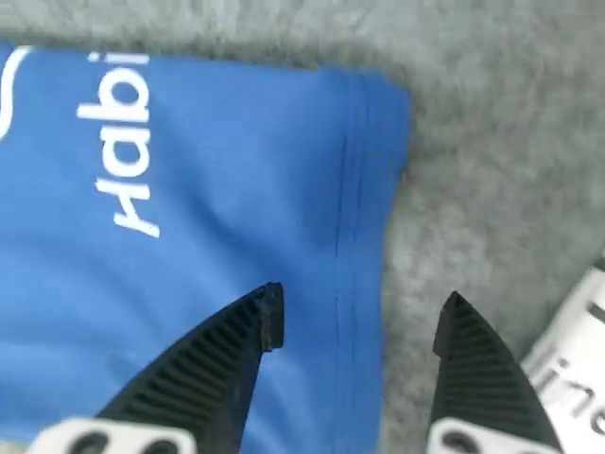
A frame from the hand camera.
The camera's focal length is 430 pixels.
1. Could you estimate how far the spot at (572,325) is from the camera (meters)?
0.147 m.
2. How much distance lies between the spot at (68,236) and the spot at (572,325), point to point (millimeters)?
170 mm.
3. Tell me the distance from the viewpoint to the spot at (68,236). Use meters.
0.136 m.
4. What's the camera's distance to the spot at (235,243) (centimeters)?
13.6 cm.
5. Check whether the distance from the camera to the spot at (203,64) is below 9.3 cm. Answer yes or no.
No.
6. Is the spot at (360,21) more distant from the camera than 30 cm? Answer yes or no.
No.
